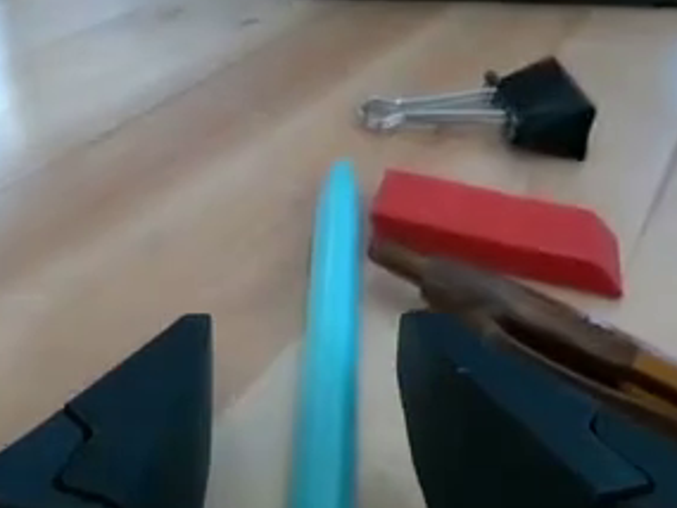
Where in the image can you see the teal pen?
[321, 352]

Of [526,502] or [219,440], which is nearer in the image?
[526,502]

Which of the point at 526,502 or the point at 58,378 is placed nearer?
the point at 526,502

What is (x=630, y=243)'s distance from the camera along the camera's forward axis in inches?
6.07

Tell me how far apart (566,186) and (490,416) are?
10.2 cm

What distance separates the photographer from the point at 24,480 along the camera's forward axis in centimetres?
5.9

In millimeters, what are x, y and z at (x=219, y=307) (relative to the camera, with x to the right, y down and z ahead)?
(-19, 9, 123)

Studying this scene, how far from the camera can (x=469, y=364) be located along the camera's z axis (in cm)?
8.9

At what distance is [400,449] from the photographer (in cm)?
11.0

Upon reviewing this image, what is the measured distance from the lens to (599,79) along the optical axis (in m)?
0.224

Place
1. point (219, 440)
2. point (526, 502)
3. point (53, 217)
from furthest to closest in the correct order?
point (53, 217)
point (219, 440)
point (526, 502)

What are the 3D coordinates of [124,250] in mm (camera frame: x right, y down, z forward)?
(-37, -1, 129)

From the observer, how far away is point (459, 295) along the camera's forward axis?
4.80 inches

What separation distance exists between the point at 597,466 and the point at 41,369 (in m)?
0.075

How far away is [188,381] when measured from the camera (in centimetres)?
8.4

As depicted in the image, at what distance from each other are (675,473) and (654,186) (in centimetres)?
12.0

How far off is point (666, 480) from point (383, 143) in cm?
12.1

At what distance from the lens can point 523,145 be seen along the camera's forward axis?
7.20 inches
